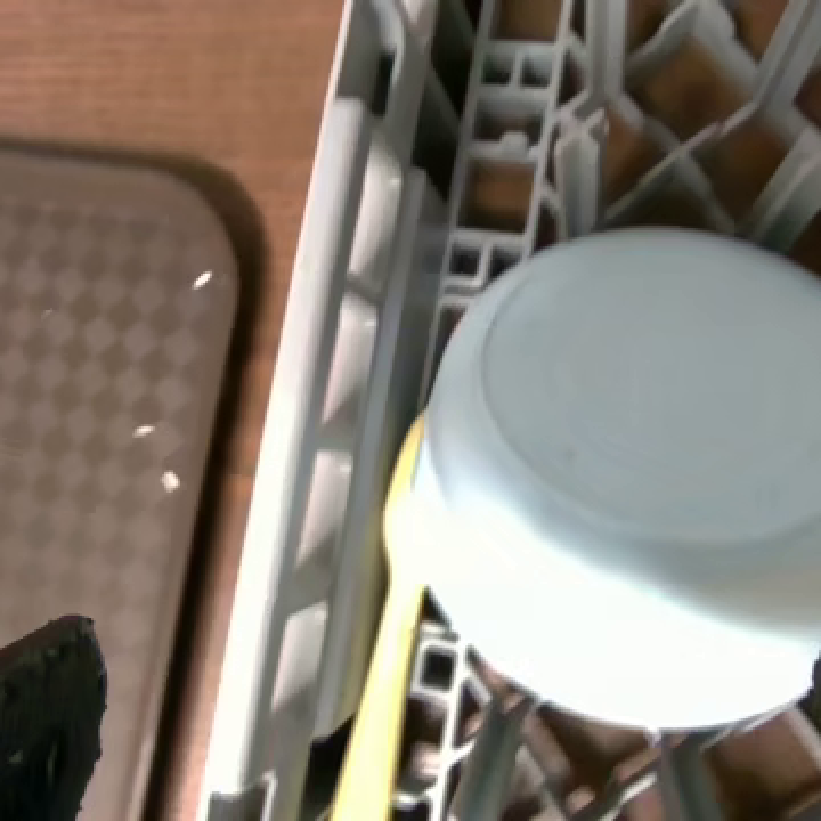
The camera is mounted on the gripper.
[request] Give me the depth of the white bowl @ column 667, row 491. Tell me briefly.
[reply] The white bowl sits about 5.3 inches away.
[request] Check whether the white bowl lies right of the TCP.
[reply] Yes.
